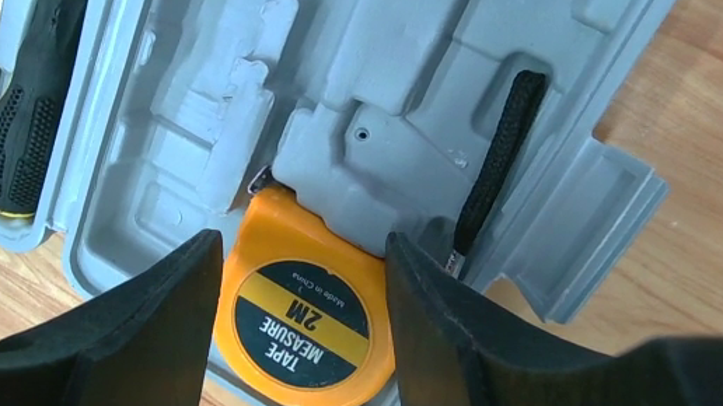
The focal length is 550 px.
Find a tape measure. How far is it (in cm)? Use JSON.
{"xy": [303, 331], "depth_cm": 15.7}
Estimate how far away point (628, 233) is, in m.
0.115
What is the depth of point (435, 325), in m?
0.086
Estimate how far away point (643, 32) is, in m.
0.119
